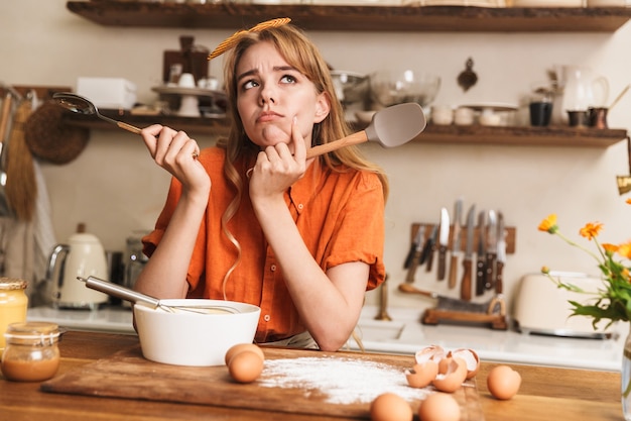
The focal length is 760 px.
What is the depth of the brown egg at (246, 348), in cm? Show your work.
Edge pixels: (224, 358), (263, 352)
Real size across the line of sight ≈ 5.0 cm
Apparent size = √((263 - 224)² + (358 - 352)²) = 39 px
Depth = focal length × real size / apparent size = 760 × 5.0 / 39 = 97.4 cm
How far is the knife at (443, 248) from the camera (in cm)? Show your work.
Edge pixels: (444, 207), (442, 281)
Real size across the line of sight ≈ 25.0 cm
Apparent size = √((444 - 442)² + (281 - 207)²) = 74 px
Depth = focal length × real size / apparent size = 760 × 25.0 / 74 = 256.8 cm
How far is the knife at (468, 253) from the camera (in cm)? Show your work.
Edge pixels: (473, 204), (465, 300)
Real size across the line of sight ≈ 32.4 cm
Apparent size = √((473 - 465)² + (300 - 204)²) = 96 px
Depth = focal length × real size / apparent size = 760 × 32.4 / 96 = 256.5 cm
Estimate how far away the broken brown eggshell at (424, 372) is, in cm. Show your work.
Edge pixels: (405, 373), (437, 373)
Real size across the line of sight ≈ 3.9 cm
Apparent size = 437 - 405 = 32 px
Depth = focal length × real size / apparent size = 760 × 3.9 / 32 = 92.6 cm
